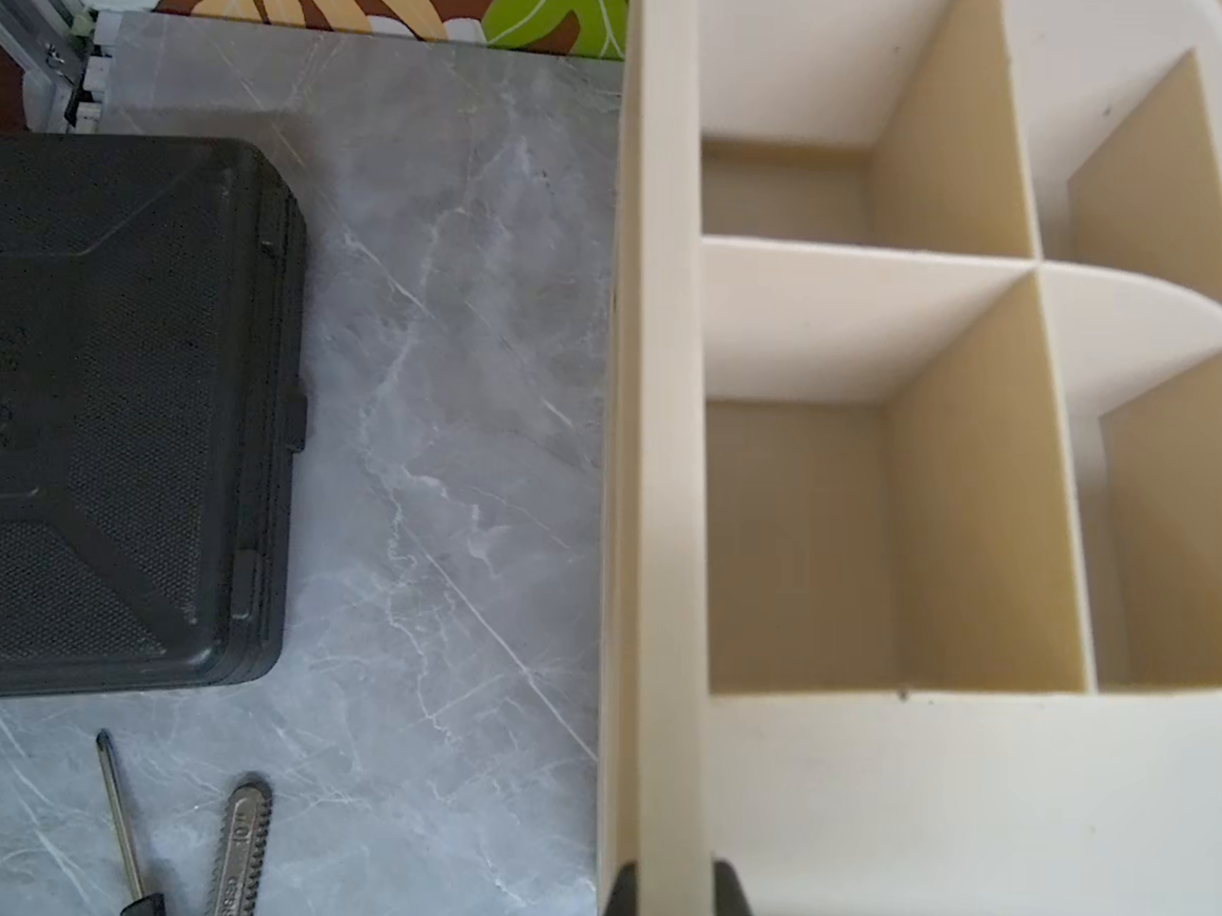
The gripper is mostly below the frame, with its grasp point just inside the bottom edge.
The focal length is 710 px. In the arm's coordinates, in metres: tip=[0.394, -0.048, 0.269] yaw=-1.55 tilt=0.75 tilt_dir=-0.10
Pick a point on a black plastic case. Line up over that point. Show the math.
Black plastic case: at (24, 527)
Spot straight below the gripper: (608, 772)
Offset right in the picture ≈ -0.233 m
Offset up in the picture ≈ 0.092 m
Picture right, in the arm's axes = (cos(yaw), sin(yaw)) = (cos(-1.55), sin(-1.55)) = (0.021, -1.000)
Picture up, in the arm's axes = (-sin(yaw), cos(yaw)) = (1.000, 0.021)
Move = offset right × picture right + offset up × picture up = -0.233 × (0.021, -1.000) + 0.092 × (1.000, 0.021) = (0.087, 0.235) m
Goal = tip + move = (0.394, -0.048) + (0.087, 0.235) = (0.481, 0.187) m
Length of the move = √(0.087² + 0.235²) = 0.251 m
Lined up to begin with (within 0.02 m)? 0.251 ≥ 0.02, so no
